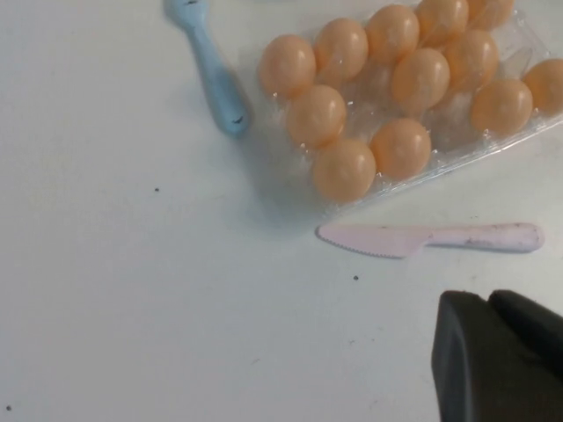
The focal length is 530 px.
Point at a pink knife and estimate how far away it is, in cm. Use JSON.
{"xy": [422, 236], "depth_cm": 40.5}
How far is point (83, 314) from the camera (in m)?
0.37
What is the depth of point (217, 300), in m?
0.38
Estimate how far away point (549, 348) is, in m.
0.09
